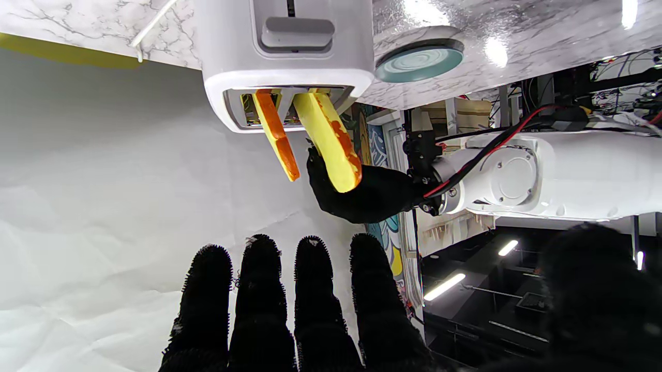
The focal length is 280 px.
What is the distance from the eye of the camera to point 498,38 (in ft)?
1.78

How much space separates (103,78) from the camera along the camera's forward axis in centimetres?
60.1

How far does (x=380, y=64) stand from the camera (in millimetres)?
593

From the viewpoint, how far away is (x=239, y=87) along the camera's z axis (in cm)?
20.7

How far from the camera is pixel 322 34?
0.588 ft

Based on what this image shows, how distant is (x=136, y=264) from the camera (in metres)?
0.60

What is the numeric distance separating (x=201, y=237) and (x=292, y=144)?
403 mm

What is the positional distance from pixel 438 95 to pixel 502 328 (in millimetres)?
3510

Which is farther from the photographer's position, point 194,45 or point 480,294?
point 480,294

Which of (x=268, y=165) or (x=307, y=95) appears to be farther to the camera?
(x=268, y=165)

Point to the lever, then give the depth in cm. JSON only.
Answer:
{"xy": [297, 32], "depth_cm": 17.5}

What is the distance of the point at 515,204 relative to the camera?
36.4 centimetres

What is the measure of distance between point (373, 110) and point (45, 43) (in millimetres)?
1168

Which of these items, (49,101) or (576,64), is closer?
(49,101)

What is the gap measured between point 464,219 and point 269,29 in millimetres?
3655

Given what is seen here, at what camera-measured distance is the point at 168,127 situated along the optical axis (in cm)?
66.9

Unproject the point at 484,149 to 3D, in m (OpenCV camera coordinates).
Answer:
(0.204, -0.050, 0.356)

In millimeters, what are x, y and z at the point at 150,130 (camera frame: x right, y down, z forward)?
(-395, -135, 644)
